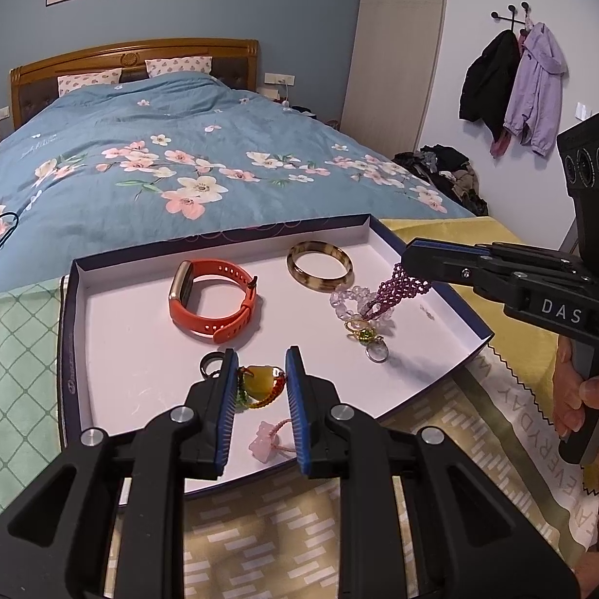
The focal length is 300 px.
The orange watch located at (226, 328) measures 0.061 metres across.
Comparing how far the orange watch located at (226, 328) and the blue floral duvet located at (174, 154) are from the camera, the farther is the blue floral duvet.
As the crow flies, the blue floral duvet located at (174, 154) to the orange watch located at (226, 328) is 0.631 metres.
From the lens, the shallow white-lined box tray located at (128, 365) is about 0.182 metres away.
